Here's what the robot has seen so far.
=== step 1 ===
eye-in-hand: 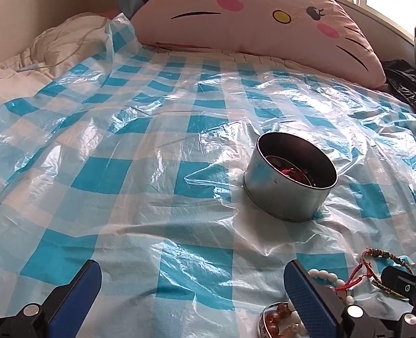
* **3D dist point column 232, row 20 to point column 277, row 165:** 0.73m
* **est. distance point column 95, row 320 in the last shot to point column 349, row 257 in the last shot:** 0.22m
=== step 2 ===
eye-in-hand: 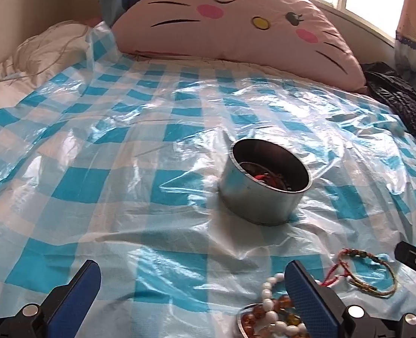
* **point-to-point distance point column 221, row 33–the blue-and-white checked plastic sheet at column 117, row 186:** 0.78m
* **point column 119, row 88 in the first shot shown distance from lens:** 0.46m
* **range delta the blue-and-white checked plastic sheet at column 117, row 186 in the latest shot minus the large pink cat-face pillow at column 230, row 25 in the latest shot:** -0.53m
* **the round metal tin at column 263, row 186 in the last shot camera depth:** 0.21m
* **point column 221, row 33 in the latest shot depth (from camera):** 0.77m
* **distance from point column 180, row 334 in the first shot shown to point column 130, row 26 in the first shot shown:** 0.78m
